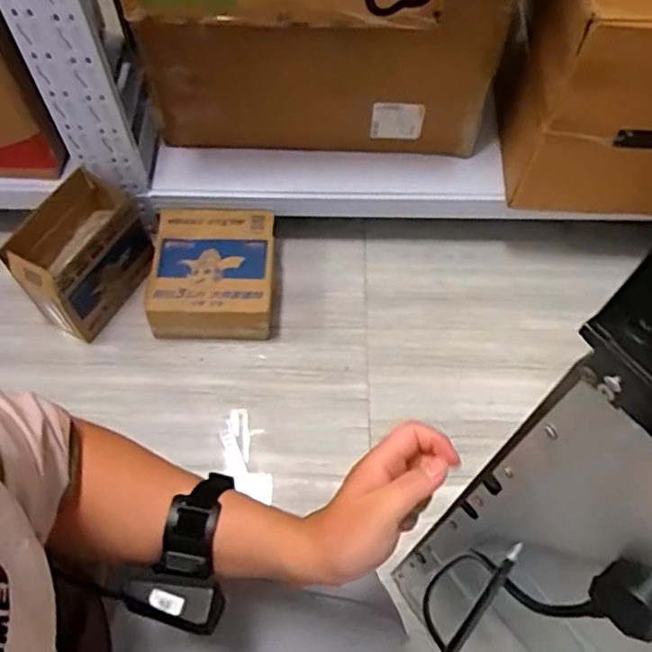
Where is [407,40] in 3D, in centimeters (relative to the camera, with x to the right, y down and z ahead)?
(11.6, -40.6, 87.7)

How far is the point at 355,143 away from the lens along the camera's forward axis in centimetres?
109.7

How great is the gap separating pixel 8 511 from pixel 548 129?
85.2 centimetres

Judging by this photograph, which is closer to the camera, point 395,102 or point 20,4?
point 20,4

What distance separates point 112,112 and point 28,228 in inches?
10.05

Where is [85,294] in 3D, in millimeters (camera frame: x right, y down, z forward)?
(-402, -52, 1030)

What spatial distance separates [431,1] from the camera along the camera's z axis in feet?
2.391

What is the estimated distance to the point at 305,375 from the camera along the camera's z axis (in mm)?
1062

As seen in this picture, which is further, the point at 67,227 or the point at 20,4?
the point at 67,227

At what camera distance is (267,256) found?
1.060m

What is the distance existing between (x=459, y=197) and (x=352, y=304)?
0.266 m

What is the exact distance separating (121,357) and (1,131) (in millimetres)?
423

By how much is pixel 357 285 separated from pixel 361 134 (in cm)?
26.6

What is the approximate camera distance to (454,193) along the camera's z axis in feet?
3.489

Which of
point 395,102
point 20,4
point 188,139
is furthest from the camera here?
point 188,139

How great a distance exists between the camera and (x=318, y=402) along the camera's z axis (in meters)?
1.036

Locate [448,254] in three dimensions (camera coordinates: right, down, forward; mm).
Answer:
(237, -138, 1190)

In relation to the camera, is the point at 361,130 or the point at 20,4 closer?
the point at 20,4

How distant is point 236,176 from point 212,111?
11.6cm

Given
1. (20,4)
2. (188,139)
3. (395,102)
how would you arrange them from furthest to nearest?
(188,139) → (395,102) → (20,4)

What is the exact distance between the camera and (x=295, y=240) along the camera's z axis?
119.8 cm

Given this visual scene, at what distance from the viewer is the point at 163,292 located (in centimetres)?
103.6

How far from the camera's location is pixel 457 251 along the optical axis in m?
1.196
